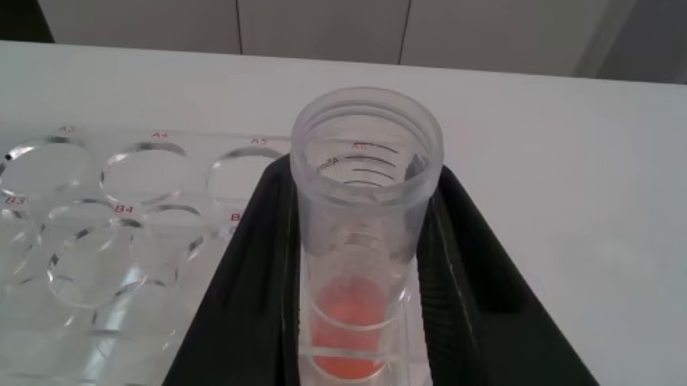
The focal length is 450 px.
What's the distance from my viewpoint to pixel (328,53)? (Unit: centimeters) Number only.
110.4
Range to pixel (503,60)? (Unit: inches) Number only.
35.8
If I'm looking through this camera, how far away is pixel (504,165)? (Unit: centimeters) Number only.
25.6
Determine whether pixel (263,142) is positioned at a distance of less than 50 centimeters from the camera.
Yes
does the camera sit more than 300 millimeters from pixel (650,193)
No
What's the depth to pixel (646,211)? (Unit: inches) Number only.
9.4
